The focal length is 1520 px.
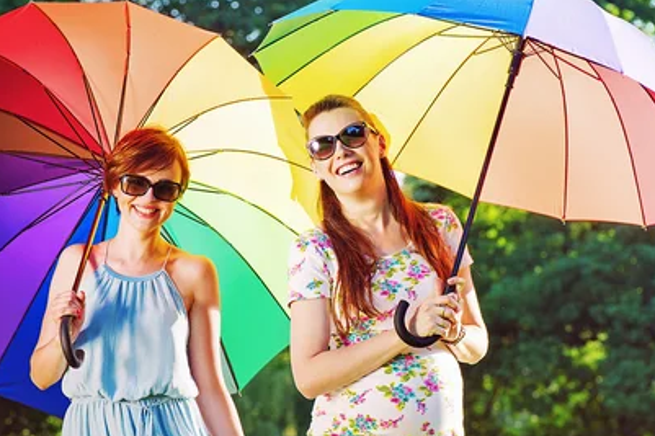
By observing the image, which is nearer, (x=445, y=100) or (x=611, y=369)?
(x=445, y=100)

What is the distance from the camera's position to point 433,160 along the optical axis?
20.0 feet

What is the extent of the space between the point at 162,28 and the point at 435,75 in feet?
3.75

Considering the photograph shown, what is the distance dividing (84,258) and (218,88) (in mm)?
1086

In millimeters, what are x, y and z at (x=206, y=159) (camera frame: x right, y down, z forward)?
(-474, -231, 5980)

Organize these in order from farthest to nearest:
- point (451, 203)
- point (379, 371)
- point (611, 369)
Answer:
1. point (451, 203)
2. point (611, 369)
3. point (379, 371)

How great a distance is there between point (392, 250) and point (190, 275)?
73cm

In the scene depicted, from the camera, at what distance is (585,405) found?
30.8 m

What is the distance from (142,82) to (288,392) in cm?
2368

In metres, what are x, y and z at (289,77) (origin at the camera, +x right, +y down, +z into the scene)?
(-0.15, -0.54, 5.89)

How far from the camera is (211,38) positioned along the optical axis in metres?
5.65

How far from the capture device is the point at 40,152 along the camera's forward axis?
6.07 m

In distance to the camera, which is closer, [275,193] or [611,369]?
[275,193]

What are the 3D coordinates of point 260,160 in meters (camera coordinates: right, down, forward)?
(-0.27, -0.23, 6.08)

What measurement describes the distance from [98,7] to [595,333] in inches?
847

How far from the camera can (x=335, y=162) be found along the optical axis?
469cm

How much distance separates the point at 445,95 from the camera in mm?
6118

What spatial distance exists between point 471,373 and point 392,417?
2405cm

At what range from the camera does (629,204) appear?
19.8 feet

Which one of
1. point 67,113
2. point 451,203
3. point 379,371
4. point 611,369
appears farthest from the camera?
point 451,203

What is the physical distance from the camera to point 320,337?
4.48m

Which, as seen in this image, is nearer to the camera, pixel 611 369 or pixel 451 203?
pixel 611 369

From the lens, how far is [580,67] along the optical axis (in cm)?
601
